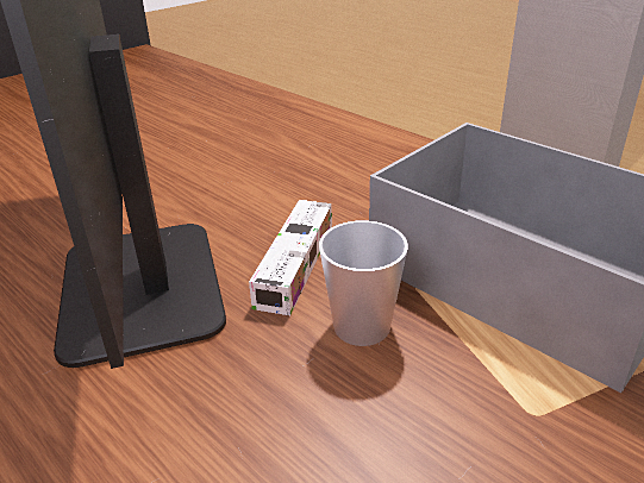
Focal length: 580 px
Operator: Is the distance from the camera to the surface at (242,112) greater than the distance to the box seen at (291,258)?
Robot: yep
Operator: Is the distance from the camera to the cup seen at (362,289) greater than the distance to the monitor seen at (87,124)?
Robot: yep
Operator: Is the distance from the camera to the surface at (283,208) greater than the distance to the surface at (86,328)?
Robot: yep
Operator: Is the distance from the camera to the surface at (625,401) greater than the distance to the surface at (463,196)?
Robot: nope
Operator: Is the distance from the camera to the surface at (549,223) greater than the distance to the surface at (600,328)?
Robot: yep
Operator: How far does the monitor seen at (87,124) sit from the box seen at (291,258) (metres)? No need to be exact. Leave out the unit.
Robot: 0.28
Operator: Measure the surface at (625,401) to the cup seen at (362,289), straight line. [metres] No need to be exact. Leave out the unit.
Robot: 0.26
